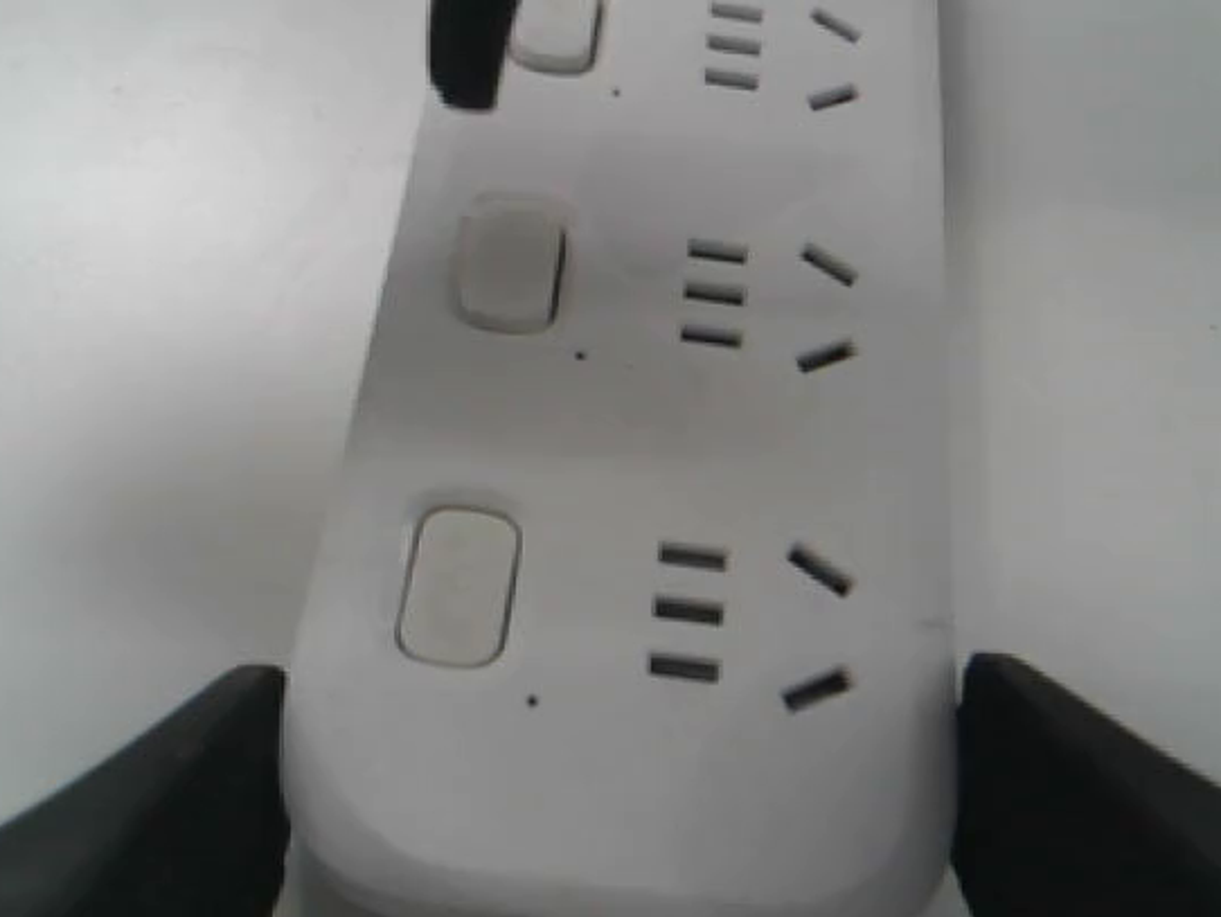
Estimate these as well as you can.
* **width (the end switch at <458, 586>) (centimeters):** 1.1
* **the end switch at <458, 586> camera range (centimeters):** 11.6
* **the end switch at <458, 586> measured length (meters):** 0.017
